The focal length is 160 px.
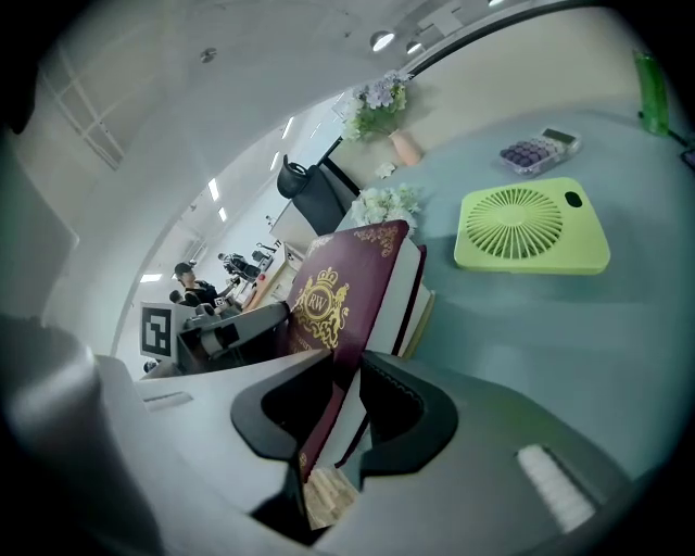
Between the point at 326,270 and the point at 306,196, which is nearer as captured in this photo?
the point at 326,270

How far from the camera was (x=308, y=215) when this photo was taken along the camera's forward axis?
39.85 inches

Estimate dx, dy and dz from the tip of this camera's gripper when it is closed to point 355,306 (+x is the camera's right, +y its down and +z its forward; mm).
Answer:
(10, -26, 9)

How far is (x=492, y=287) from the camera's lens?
0.148 m

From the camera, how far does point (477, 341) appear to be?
132 millimetres

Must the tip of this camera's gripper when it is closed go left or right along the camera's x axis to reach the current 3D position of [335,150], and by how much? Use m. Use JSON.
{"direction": "left", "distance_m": 0.067}

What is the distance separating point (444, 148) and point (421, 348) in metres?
0.571

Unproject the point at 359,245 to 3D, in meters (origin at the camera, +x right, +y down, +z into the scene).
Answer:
(0.007, -0.019, 0.132)

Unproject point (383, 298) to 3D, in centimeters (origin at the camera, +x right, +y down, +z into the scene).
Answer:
(2.2, 2.0, 11.0)

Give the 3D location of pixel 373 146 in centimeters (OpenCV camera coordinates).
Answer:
(8.7, -49.2, 56.1)

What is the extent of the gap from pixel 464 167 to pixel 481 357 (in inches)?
14.97

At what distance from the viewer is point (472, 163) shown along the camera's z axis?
0.277m

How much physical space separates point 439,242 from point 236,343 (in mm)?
304

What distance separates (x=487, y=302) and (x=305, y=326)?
0.612ft

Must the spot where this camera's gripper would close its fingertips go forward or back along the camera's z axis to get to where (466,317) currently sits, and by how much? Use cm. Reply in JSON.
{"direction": "forward", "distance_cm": 4.7}

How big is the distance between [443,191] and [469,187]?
0.059m

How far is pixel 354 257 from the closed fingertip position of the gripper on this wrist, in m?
0.067

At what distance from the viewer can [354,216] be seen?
300mm

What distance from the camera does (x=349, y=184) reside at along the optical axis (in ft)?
2.662

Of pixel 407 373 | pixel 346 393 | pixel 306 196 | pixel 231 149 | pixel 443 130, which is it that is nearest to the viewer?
pixel 407 373

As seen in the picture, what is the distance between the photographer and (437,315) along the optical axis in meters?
0.181

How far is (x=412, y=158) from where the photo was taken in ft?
1.591

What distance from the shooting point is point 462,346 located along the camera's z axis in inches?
5.52

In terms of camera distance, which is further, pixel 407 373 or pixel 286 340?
pixel 286 340

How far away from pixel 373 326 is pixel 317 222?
37.80 inches

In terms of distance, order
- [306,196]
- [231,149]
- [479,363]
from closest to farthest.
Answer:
[479,363] → [306,196] → [231,149]
